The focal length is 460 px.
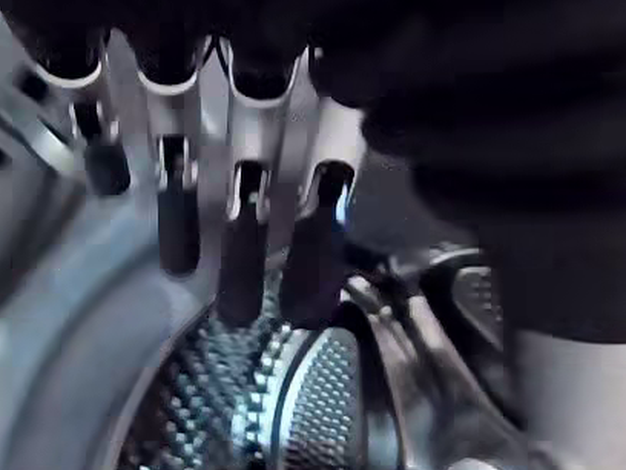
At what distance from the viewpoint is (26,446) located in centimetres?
16.3

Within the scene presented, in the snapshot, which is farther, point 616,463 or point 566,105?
point 616,463

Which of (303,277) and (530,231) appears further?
(303,277)

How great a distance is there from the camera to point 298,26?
0.069 m

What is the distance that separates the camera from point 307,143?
13.1 cm

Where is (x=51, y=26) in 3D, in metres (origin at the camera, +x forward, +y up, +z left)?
(0.079, 0.036, 0.046)

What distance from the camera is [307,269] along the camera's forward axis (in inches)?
4.38

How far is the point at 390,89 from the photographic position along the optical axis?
0.228 ft

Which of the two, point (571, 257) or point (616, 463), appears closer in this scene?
point (571, 257)

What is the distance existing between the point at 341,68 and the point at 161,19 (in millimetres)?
32

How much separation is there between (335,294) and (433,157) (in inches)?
1.87

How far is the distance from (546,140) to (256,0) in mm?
43

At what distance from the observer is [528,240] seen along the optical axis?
71 mm

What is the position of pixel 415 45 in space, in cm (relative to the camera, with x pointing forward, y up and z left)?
(6.3, 2.4, -1.3)

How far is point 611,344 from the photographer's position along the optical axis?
2.80 inches

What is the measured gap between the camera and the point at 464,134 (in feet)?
0.213

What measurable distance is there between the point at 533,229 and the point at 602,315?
0.057 feet
